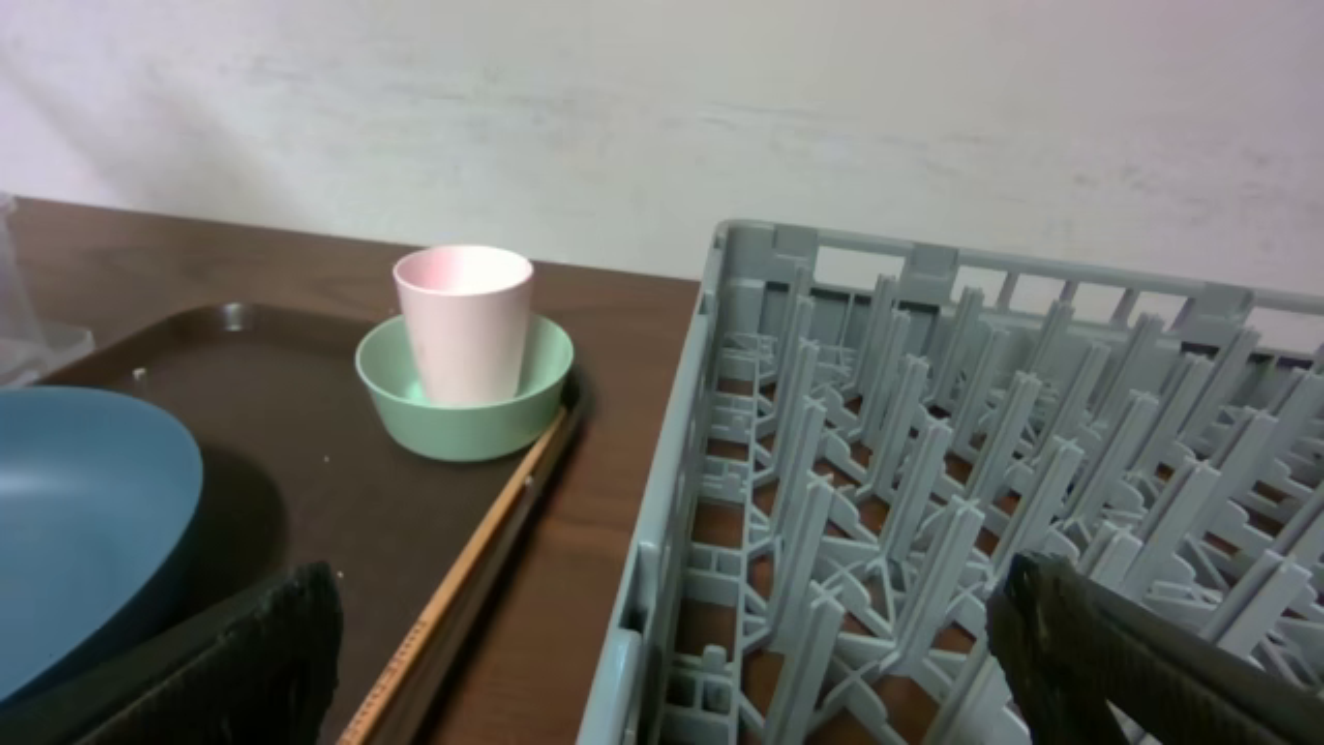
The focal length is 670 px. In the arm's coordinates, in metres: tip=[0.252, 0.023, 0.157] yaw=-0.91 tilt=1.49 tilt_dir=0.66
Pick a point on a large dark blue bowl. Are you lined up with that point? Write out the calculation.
Large dark blue bowl: pixel (98, 454)
Going straight down, the gripper lands: below the picture
Offset right in the picture ≈ -0.259 m
Offset up in the picture ≈ 0.188 m
Picture right, in the arm's axes = (cos(yaw), sin(yaw)) = (cos(-0.91), sin(-0.91)) = (0.614, -0.790)
Picture up, in the arm's axes = (-sin(yaw), cos(yaw)) = (0.790, 0.614)
Move = offset right · picture right + offset up · picture up = -0.259 · (0.614, -0.790) + 0.188 · (0.790, 0.614) = (-0.011, 0.320) m
Goal = tip + move = (0.252, 0.023) + (-0.011, 0.320) = (0.241, 0.343) m
Distance to move = √((-0.011)² + 0.320²) = 0.320 m
Lined up (within 0.02 m)? 0.320 ≥ 0.02, so no
